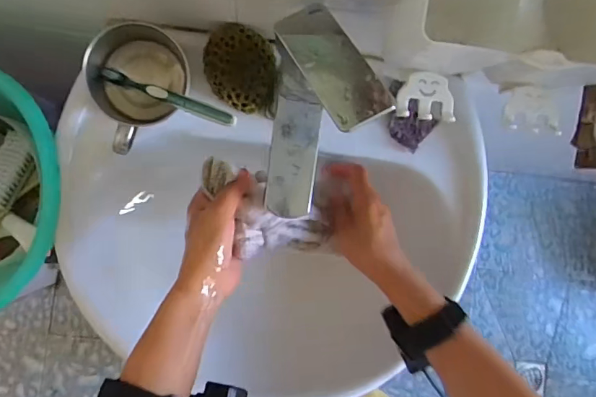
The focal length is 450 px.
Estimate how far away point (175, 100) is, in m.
0.42
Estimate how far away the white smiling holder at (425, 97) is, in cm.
34.8
